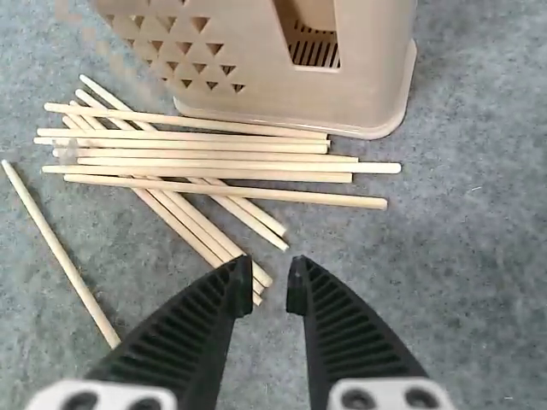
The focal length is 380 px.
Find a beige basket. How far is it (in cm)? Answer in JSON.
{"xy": [316, 64], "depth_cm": 17.9}
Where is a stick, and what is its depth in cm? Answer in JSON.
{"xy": [166, 185], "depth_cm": 23.4}
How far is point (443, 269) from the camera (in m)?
0.189
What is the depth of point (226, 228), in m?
0.224
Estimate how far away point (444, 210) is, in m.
0.199
